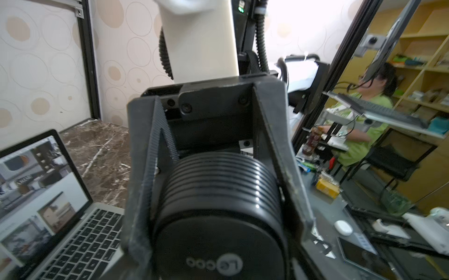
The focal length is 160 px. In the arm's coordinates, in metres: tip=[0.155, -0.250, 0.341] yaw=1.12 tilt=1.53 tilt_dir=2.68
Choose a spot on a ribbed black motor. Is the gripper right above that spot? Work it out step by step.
Ribbed black motor: pixel (218, 194)
Going straight down, the gripper lands at: (222, 228)
Error right in the image ≈ -0.012 m
Error up in the image ≈ -0.019 m, ignoring height (the point only appears above the landing spot because of the viewpoint)
Image right, in the arm's axes = (cos(yaw), sin(yaw)) = (cos(1.12), sin(1.12)) = (0.436, 0.900)
Image up, in the arm's axes = (-sin(yaw), cos(yaw)) = (-0.900, 0.436)
Move = error right × image right + error up × image up = -0.012 × (0.436, 0.900) + (-0.019) × (-0.900, 0.436) = (0.012, -0.019) m
Target = tip + move = (0.155, -0.250) + (0.012, -0.019) = (0.167, -0.269) m
Length of the move = √(0.012² + (-0.019)²) = 0.022 m
Lined up (within 0.02 m)? 0.022 ≥ 0.02, so no
